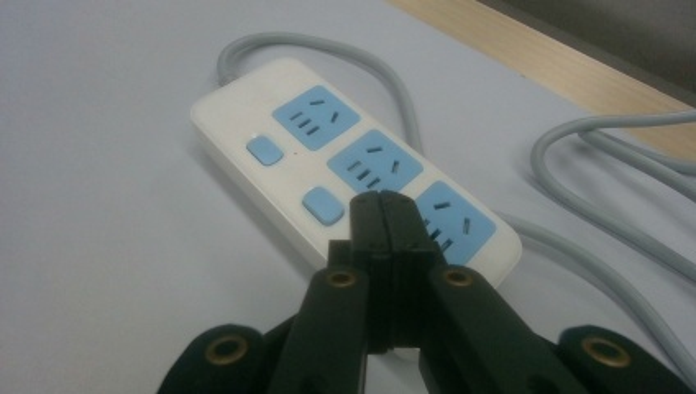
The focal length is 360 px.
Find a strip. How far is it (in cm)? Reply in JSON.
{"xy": [271, 105], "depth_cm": 18.6}
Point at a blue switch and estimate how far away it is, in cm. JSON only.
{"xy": [322, 204], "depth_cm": 15.6}
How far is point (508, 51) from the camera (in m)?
0.290
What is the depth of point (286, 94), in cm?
19.2
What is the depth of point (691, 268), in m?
0.178
